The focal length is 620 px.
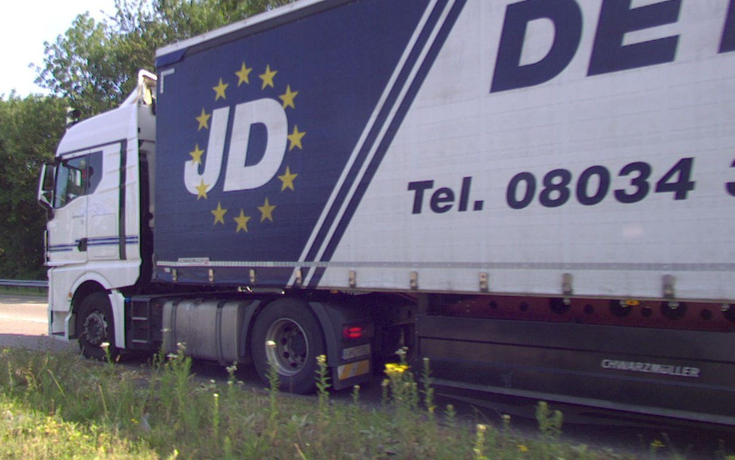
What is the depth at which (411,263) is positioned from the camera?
5.49 m

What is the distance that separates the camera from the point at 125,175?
795 centimetres

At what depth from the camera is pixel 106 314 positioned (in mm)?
8147

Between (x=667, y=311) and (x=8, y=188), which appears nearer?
(x=667, y=311)

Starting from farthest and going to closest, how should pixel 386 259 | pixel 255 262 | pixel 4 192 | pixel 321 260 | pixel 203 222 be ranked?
1. pixel 4 192
2. pixel 203 222
3. pixel 255 262
4. pixel 321 260
5. pixel 386 259

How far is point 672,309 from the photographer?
612 cm

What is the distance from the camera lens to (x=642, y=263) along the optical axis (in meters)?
4.48

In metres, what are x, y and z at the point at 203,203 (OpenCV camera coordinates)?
(-1.93, -0.30, 7.08)

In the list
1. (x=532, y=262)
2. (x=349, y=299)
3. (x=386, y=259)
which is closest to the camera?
(x=532, y=262)

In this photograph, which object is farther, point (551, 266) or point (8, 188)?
point (8, 188)

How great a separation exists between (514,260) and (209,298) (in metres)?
4.18

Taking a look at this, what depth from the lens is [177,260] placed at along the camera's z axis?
7300 millimetres

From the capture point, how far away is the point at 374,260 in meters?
5.71

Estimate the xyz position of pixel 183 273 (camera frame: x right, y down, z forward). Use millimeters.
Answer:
(-2185, 499, 7154)

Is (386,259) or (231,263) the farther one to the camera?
(231,263)

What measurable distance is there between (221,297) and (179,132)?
2089 mm

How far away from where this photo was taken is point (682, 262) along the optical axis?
4373 millimetres

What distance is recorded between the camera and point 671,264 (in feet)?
14.4

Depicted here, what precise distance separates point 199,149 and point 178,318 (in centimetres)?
198

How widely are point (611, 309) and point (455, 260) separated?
208 centimetres

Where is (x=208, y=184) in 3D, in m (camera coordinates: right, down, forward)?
(-1.85, -0.51, 7.03)

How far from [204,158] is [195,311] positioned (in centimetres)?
173

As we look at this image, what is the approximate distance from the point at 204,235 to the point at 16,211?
114 ft
